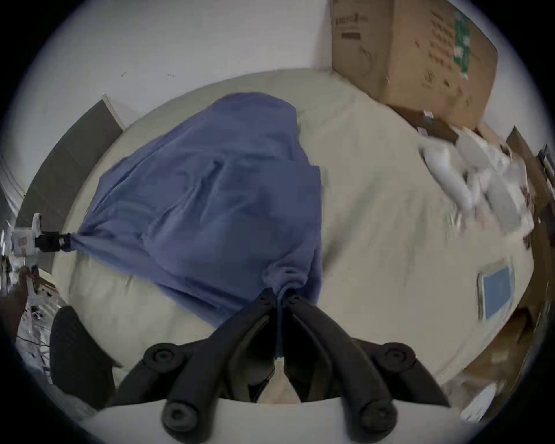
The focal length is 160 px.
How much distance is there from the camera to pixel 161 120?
0.399 metres

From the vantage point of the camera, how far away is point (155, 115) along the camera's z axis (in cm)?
48.3

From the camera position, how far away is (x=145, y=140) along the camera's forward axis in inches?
13.30

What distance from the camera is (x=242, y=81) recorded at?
44.7cm

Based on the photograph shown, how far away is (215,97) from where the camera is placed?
1.255 feet

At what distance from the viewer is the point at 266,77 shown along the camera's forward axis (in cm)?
42.1
